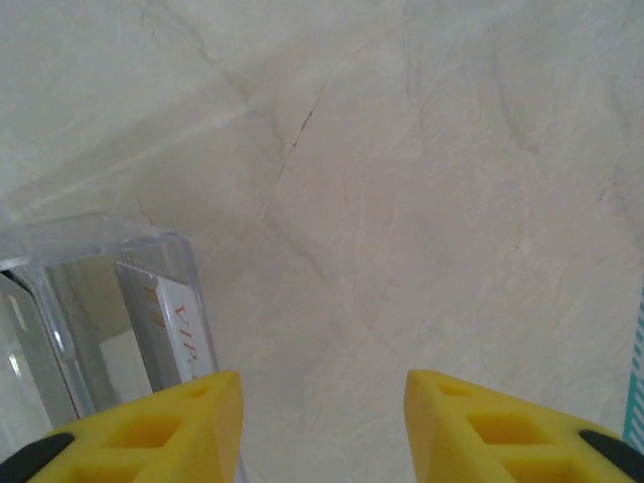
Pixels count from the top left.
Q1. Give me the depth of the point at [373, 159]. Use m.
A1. Depth: 0.179 m.

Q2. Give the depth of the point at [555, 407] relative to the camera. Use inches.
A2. 10.7 in.

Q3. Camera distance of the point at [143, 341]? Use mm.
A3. 147 mm or so.

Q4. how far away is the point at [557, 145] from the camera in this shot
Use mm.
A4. It's about 224 mm away.

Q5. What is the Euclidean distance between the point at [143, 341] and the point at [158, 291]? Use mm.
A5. Straight line: 27 mm.

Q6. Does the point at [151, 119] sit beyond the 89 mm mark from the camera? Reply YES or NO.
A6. YES

